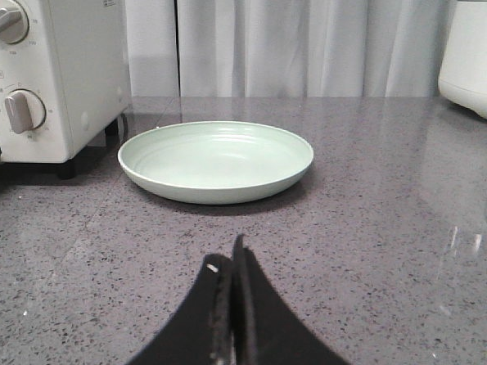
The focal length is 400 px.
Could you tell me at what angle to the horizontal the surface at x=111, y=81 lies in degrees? 89 degrees
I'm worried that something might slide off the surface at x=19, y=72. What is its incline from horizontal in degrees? 90 degrees
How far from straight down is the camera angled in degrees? 65 degrees
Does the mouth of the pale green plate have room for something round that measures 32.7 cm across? No
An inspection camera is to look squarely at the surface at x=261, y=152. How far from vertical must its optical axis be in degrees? 14 degrees
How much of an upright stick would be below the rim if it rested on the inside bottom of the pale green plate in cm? 2.5 cm
